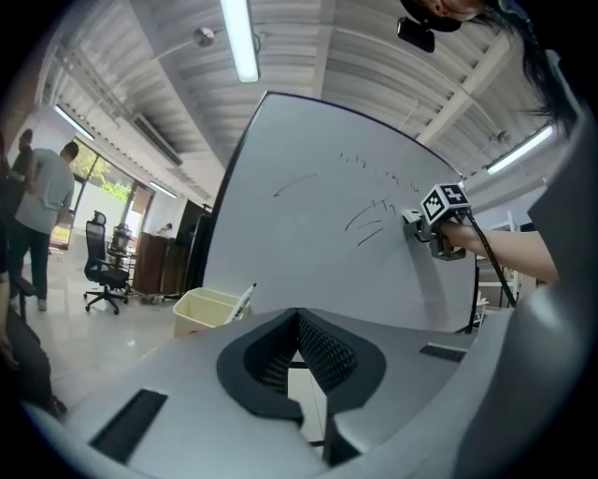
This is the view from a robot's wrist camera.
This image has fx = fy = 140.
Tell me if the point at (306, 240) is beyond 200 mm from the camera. Yes
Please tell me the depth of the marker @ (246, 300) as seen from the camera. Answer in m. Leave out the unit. 0.232
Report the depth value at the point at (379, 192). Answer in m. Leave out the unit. 0.391
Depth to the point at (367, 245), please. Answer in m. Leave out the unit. 0.350
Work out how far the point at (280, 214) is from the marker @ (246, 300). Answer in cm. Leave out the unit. 20.2
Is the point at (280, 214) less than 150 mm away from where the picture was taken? No
